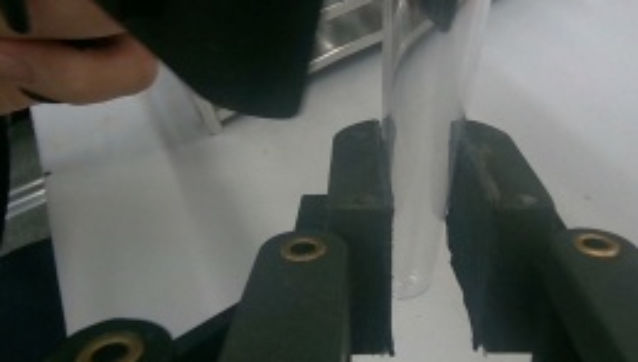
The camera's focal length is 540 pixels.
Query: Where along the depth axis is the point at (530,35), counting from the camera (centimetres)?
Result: roughly 29.2 centimetres
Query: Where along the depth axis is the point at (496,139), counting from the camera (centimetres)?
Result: roughly 9.3 centimetres
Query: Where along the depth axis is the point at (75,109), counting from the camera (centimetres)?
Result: roughly 32.9 centimetres
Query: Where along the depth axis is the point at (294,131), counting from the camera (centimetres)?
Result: roughly 27.9 centimetres
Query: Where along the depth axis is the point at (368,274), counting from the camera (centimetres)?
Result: roughly 7.9 centimetres
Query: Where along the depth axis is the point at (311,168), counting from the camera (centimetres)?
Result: roughly 25.9 centimetres
